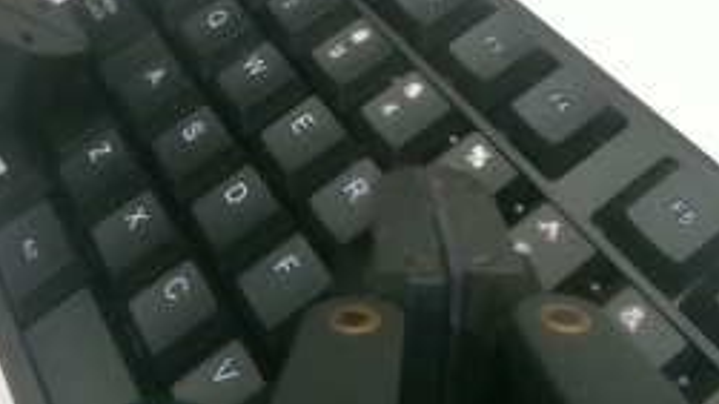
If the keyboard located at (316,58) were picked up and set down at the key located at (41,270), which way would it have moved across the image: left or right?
left
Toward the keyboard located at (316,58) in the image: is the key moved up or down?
up
